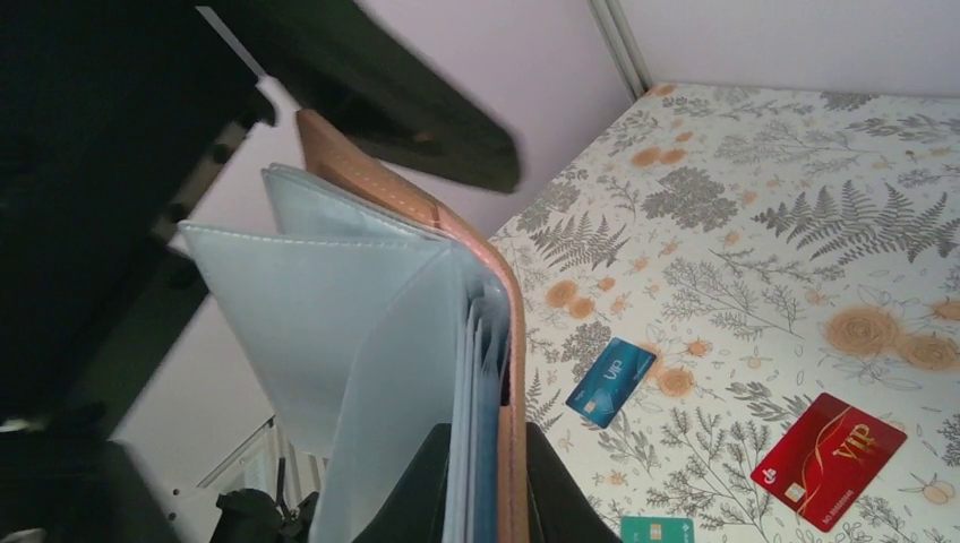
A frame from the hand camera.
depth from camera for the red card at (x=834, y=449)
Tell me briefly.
The camera sees the red card at (x=834, y=449) at a depth of 12.9 inches.
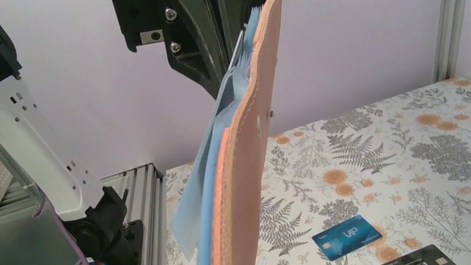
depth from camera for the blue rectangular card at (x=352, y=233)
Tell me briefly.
The camera sees the blue rectangular card at (x=352, y=233) at a depth of 19.0 inches.
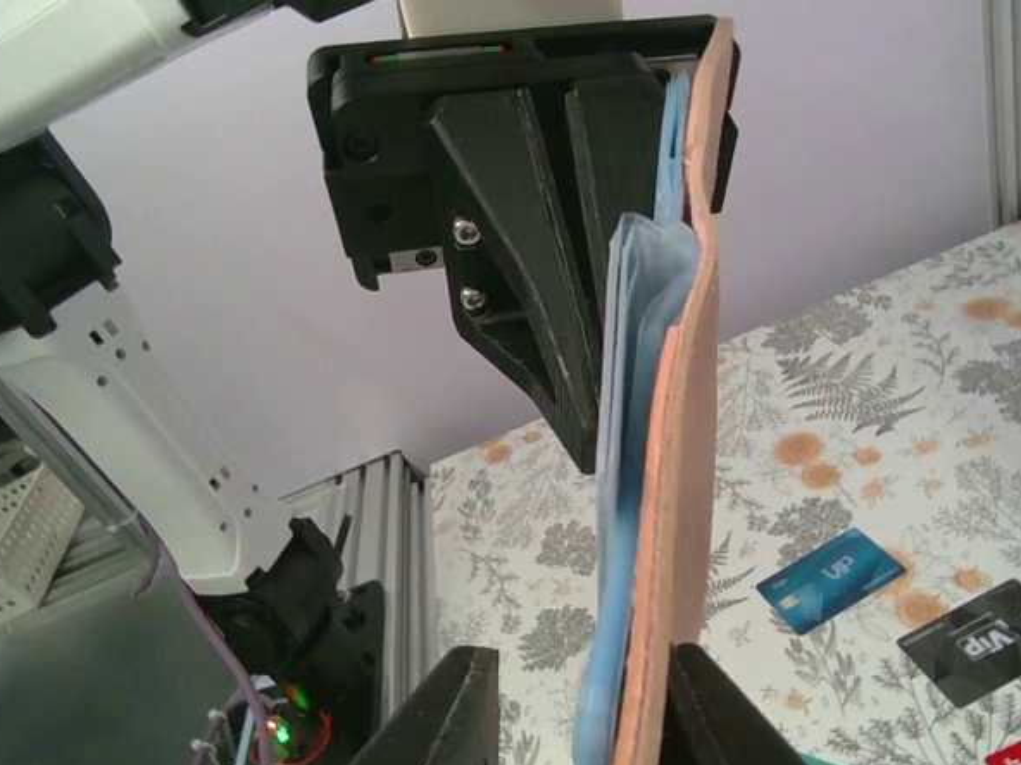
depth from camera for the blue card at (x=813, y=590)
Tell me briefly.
The camera sees the blue card at (x=813, y=590) at a depth of 19.5 inches.
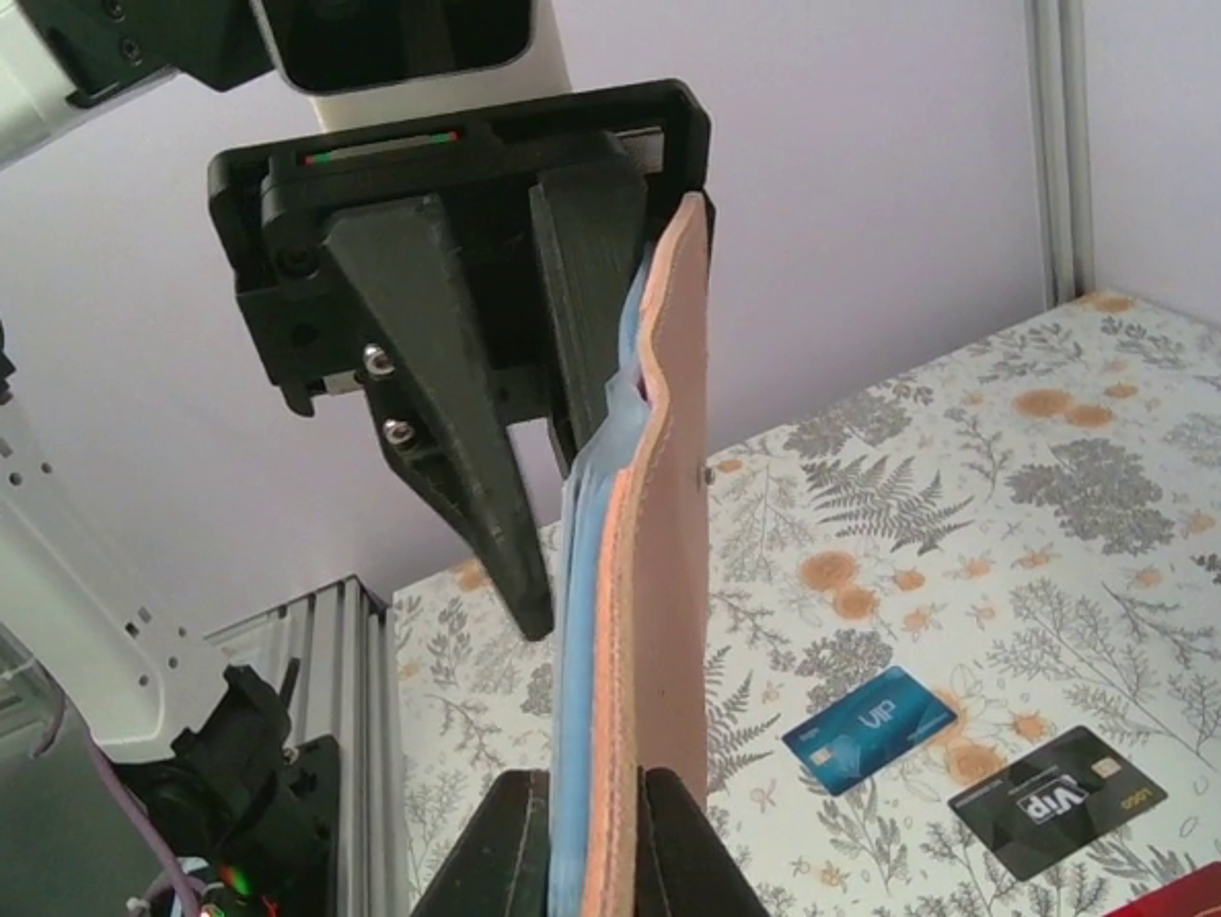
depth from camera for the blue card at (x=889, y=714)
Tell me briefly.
The camera sees the blue card at (x=889, y=714) at a depth of 20.0 inches.
